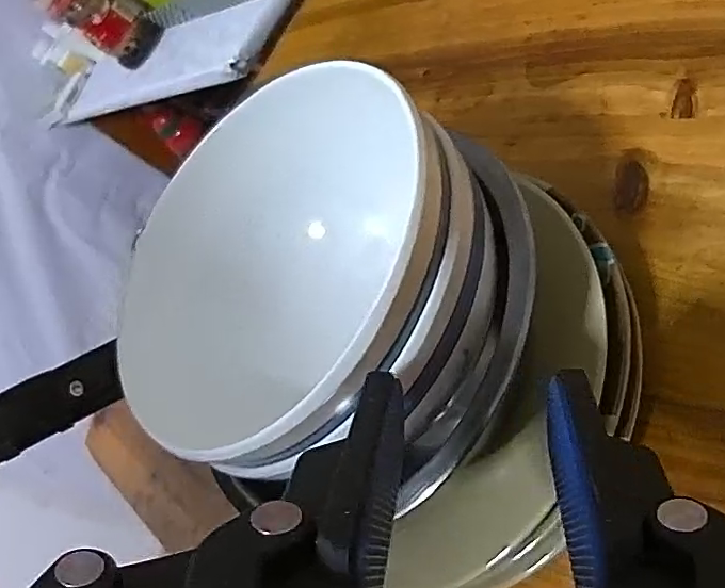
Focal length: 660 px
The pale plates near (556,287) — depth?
6.6 in
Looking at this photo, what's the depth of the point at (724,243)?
7.0 in
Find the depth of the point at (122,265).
47.8 in
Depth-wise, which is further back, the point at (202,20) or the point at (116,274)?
the point at (116,274)
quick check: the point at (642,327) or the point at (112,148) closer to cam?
the point at (642,327)
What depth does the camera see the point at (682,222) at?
7.5 in
